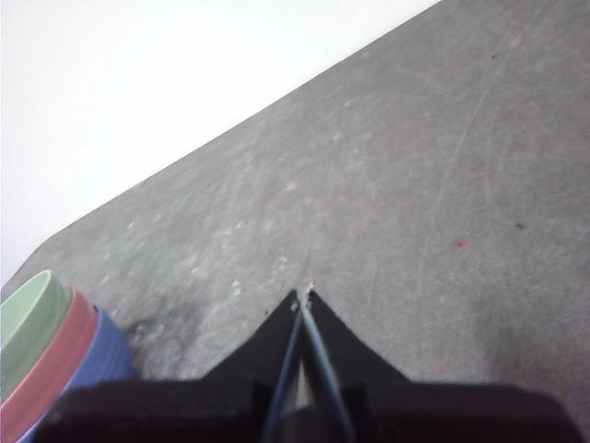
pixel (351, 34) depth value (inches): 29
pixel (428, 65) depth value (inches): 20
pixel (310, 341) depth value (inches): 4
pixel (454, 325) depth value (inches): 9
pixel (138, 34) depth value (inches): 29
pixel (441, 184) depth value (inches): 13
